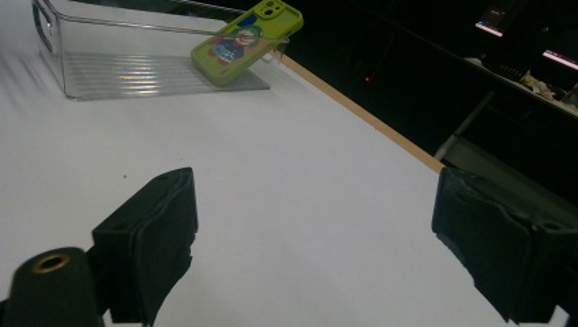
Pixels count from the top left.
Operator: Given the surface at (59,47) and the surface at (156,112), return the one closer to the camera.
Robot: the surface at (59,47)
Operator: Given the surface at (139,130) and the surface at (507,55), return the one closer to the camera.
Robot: the surface at (139,130)
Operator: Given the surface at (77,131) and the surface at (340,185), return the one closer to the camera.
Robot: the surface at (77,131)
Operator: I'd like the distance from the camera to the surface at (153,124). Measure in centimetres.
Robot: 27.7 cm
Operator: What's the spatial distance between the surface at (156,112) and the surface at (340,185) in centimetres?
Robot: 20.0 cm
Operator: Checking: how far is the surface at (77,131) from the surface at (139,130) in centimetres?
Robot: 4.6 cm
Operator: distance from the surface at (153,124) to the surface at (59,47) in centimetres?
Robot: 9.1 cm
